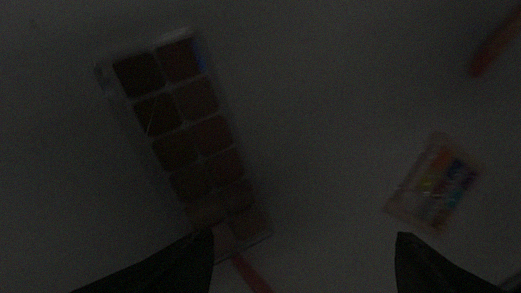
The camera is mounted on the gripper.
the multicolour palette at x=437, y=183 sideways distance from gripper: Right by 9.8 centimetres
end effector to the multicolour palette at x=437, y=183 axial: 13.1 centimetres
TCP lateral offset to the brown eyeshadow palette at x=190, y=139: Left by 6.3 centimetres
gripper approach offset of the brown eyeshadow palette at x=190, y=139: 8.1 centimetres
